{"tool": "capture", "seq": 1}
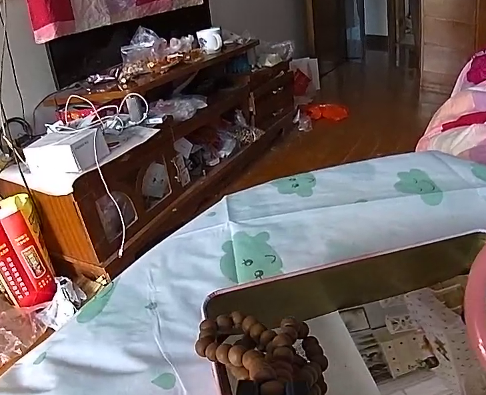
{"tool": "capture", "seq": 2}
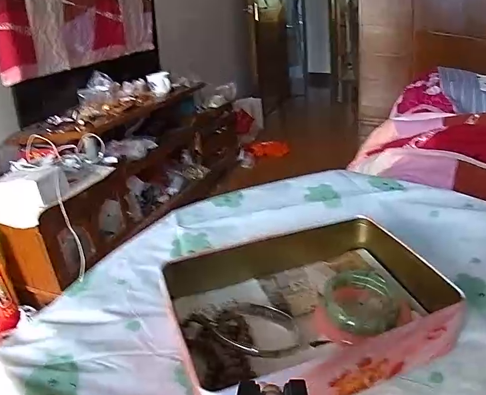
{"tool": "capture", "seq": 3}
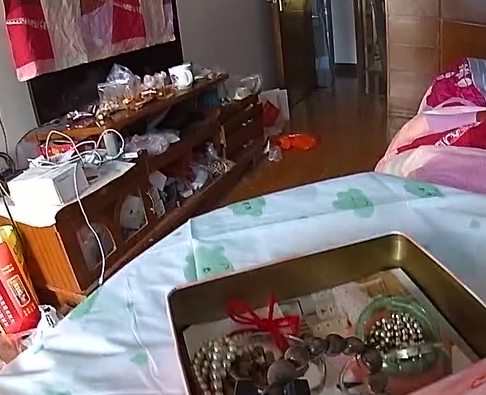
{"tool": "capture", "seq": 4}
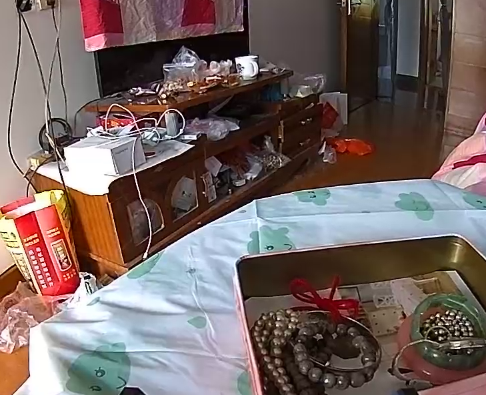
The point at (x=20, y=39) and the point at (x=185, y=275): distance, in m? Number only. 1.31
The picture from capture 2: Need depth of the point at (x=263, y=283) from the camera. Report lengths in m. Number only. 0.36
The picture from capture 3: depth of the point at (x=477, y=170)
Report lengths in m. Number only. 0.61
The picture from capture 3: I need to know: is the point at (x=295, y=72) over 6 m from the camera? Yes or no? no
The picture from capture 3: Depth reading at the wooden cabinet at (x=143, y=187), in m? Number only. 1.47
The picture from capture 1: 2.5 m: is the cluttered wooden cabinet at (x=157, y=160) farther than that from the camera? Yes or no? no
